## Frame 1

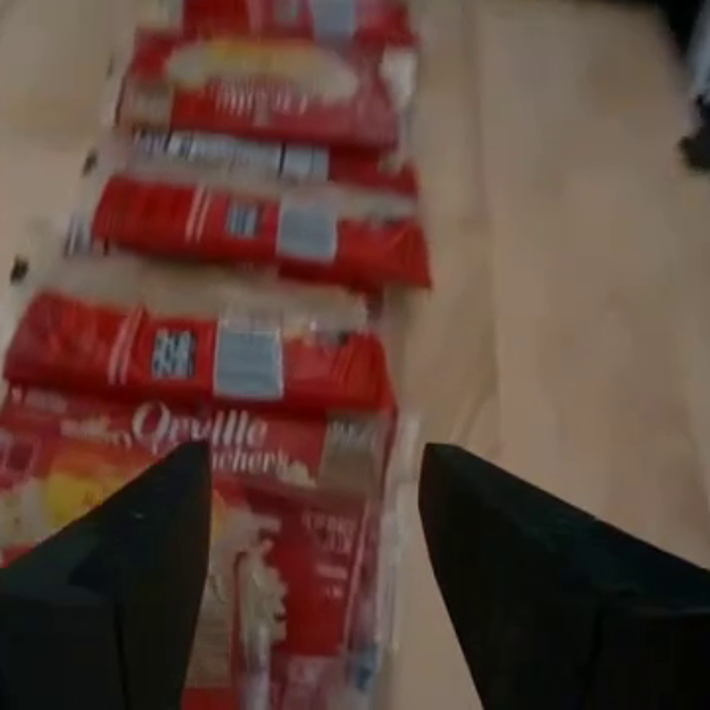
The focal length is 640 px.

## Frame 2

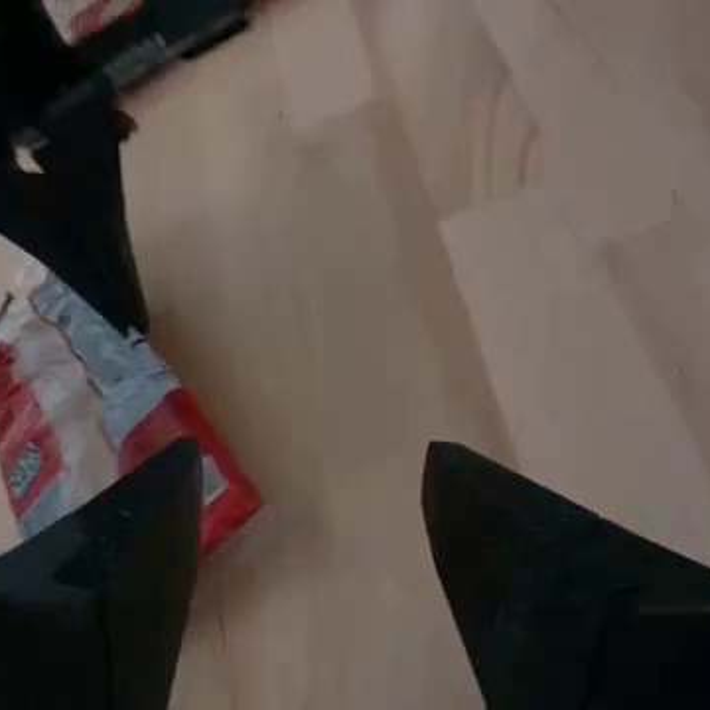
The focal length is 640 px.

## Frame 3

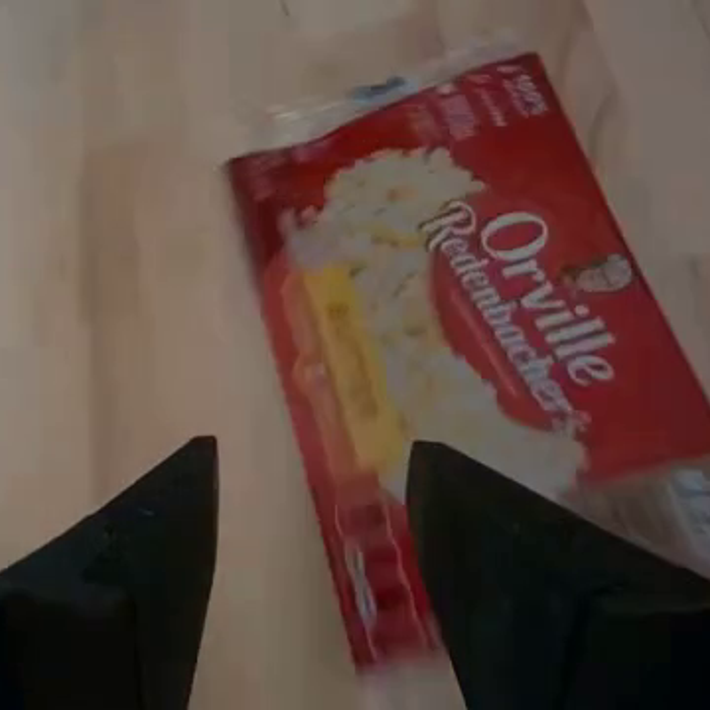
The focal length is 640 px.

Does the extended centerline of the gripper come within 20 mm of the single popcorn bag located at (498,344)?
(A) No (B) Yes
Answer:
(A)
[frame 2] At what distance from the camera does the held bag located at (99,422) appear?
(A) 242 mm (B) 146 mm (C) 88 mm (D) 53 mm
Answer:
(A)
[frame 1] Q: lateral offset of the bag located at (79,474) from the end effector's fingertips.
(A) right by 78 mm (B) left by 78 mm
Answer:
(B)
